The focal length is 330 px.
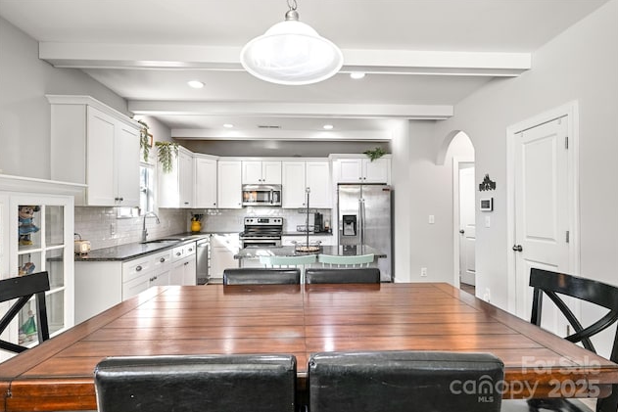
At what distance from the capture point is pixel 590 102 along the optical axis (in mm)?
2229

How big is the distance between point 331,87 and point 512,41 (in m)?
1.68

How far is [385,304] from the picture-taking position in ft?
5.13

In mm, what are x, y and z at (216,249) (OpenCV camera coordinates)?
(-1582, 742, 5599)

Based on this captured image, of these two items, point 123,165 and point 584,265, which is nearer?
point 584,265

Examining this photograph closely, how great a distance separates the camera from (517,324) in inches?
50.7

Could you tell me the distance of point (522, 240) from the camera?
9.70 feet

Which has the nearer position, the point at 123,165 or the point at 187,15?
the point at 187,15

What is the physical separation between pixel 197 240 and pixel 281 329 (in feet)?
13.2

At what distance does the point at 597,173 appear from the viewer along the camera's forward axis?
217 centimetres

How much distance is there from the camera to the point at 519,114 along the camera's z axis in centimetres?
298

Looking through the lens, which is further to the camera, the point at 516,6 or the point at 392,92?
the point at 392,92

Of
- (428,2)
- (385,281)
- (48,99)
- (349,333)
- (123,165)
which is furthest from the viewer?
(385,281)

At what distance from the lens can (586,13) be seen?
221 centimetres

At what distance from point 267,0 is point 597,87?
2256mm

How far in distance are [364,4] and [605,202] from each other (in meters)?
2.03

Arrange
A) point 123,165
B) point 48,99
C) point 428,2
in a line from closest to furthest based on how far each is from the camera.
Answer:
point 428,2
point 48,99
point 123,165

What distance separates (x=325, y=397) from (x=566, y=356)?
31.7 inches

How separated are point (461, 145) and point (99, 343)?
16.4 feet

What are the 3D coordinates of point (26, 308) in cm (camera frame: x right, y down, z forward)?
(-182, 66, 210)

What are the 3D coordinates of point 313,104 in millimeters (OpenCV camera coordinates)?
(62, -1278, 4078)

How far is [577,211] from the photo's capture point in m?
2.33

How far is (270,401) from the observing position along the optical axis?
28.9 inches
